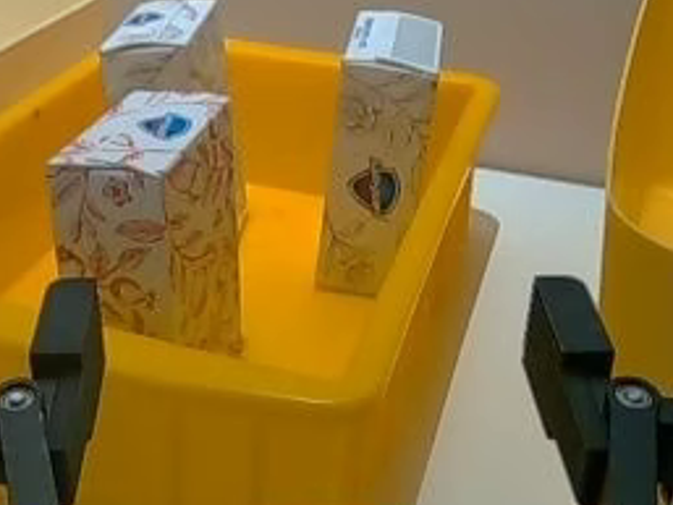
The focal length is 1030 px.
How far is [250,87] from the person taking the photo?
47.7 centimetres

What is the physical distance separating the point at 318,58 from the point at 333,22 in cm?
7.0

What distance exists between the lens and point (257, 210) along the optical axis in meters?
0.480

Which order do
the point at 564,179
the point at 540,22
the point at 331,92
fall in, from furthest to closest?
1. the point at 564,179
2. the point at 540,22
3. the point at 331,92

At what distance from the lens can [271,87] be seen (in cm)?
47.4

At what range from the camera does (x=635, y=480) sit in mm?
147

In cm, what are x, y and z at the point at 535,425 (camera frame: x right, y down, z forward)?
(6.7, 5.7, 36.6)

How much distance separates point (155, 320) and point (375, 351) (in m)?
0.071

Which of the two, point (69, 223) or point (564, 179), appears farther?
point (564, 179)

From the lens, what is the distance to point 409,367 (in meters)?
0.346

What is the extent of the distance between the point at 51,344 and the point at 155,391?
0.102m

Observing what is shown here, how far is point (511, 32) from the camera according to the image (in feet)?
1.652

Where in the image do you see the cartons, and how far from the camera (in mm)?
(155, 215), 284 mm

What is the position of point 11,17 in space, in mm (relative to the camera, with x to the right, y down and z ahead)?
(-186, -134, 567)

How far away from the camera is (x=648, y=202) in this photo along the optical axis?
1.645 feet

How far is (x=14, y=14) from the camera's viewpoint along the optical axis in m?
0.565

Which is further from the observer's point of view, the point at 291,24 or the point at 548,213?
the point at 291,24

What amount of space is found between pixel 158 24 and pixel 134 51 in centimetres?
2.3
